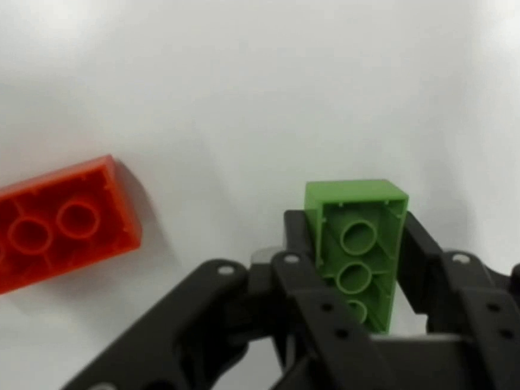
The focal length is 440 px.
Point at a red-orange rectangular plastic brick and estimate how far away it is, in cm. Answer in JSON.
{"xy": [27, 233], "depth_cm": 14.9}
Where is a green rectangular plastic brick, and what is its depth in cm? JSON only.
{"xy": [362, 258], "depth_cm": 15.9}
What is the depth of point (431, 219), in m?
0.203
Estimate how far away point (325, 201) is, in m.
0.149
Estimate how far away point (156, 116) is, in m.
0.163
